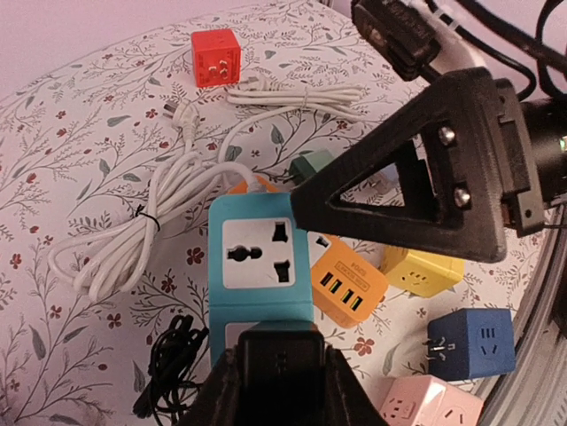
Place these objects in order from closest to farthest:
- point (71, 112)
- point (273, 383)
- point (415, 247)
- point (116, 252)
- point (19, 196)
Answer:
point (273, 383), point (415, 247), point (116, 252), point (19, 196), point (71, 112)

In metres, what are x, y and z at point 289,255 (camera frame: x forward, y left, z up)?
(0.139, -0.004, -0.021)

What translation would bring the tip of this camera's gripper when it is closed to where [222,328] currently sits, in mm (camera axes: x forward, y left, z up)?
(33, 26, -2)

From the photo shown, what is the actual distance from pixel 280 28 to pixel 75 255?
0.500 meters

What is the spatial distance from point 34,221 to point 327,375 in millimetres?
326

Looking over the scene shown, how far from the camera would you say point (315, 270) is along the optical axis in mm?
235

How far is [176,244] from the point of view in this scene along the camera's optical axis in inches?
10.35

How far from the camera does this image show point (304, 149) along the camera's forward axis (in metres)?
0.342

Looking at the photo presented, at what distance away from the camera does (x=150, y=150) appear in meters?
0.314

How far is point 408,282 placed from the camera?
251 mm

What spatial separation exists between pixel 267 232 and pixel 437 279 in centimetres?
17.0

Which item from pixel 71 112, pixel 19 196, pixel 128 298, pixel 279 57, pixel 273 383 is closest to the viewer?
pixel 273 383

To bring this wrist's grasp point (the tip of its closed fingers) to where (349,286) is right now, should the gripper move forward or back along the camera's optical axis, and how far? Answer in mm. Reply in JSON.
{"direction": "forward", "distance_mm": 139}

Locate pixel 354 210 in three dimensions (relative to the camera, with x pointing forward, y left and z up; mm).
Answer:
(110, -27, -1)

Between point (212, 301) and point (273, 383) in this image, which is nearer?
point (273, 383)

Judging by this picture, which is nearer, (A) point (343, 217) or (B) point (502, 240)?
(B) point (502, 240)

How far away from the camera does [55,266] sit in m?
0.228

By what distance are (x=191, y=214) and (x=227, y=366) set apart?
0.218 m

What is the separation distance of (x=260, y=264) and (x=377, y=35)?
14.2cm

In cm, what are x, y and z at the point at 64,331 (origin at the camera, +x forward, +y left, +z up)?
(20.3, 19.0, -10.7)

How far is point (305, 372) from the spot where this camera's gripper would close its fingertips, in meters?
0.018

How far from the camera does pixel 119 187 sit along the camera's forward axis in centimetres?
28.4

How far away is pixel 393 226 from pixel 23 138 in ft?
1.475

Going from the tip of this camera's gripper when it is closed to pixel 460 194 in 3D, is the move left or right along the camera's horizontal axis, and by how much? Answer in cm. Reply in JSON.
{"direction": "right", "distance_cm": 6.1}

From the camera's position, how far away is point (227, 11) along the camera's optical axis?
52.0 cm

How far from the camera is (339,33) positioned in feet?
1.718

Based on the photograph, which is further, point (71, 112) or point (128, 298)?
point (71, 112)
